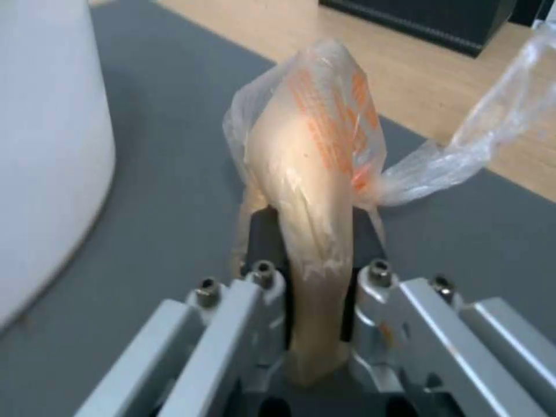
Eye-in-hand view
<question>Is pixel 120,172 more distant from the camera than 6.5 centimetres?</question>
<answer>yes</answer>
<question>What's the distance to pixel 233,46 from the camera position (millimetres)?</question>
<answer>257 millimetres</answer>
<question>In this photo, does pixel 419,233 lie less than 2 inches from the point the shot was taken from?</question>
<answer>no</answer>
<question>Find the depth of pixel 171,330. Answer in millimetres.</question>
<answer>64 millimetres</answer>
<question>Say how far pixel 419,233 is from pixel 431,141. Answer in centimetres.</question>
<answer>6.2 centimetres</answer>
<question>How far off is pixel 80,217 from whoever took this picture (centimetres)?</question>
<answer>13.7 centimetres</answer>
